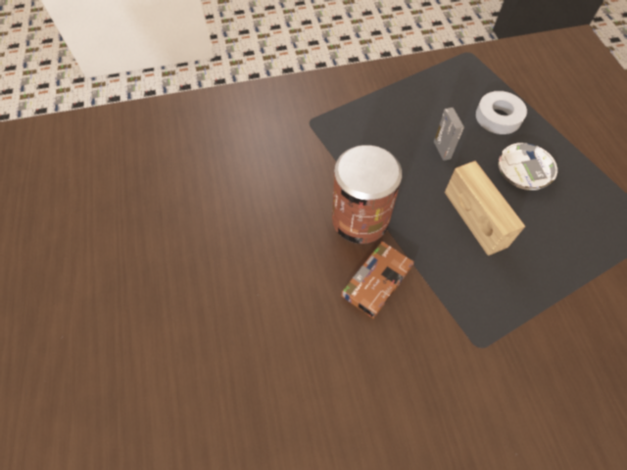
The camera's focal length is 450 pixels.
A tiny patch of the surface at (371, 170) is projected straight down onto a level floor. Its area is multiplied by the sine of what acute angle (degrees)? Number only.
90
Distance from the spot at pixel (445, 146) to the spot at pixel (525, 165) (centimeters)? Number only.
11.8
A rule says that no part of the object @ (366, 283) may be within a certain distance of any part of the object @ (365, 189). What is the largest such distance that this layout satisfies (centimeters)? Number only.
0.9
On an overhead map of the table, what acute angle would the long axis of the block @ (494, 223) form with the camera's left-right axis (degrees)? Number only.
67
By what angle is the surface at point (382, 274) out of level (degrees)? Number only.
0
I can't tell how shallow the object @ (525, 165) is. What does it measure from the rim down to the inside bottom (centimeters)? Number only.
1.1
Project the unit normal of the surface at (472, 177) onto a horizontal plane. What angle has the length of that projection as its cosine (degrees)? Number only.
90
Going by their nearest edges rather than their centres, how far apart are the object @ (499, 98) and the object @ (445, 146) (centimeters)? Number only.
7.0
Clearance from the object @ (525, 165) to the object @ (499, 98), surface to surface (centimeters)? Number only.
3.0
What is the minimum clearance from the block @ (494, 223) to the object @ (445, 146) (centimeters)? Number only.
4.6
